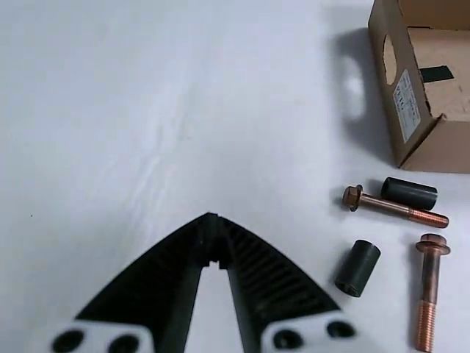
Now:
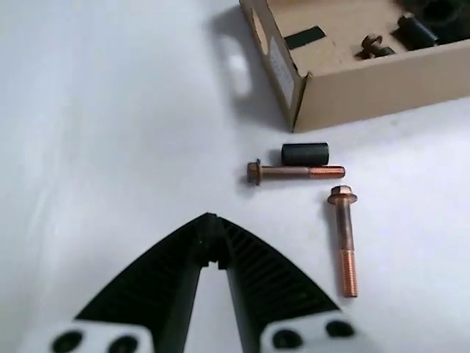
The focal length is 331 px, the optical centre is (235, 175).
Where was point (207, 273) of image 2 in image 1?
hidden
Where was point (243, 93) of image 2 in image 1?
[355, 116]
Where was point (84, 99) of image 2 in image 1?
[204, 87]
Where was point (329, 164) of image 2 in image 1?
[432, 210]
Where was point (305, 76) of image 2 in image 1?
[437, 117]
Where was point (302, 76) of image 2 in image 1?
[434, 116]
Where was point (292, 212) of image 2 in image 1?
[381, 247]
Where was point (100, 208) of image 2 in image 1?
[199, 190]
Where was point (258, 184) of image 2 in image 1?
[353, 210]
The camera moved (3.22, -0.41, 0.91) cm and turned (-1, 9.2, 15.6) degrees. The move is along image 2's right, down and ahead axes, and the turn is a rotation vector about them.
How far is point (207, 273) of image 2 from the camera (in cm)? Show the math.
Match in image 1: hidden, so can't triangulate
Depth by eye ≈ 21.7 cm
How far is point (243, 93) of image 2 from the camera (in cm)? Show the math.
Match in image 1: (355, 116)
Lens distortion: small
With the camera's turn undone = (355, 116) rotated by (1, -9.2, -15.6) degrees = (279, 90)
Shift in x = 279 - 243 = 36 px
Pixels from centre = 279 - 235 = 44 px
Depth = (focal length · move right - pixels from centre · move ahead) / shift = (331 · 3.22 - 44 · 0.91) / 36 = (1065.82 - 40.04) / 36 = 1025.78 / 36 = 28.5 cm
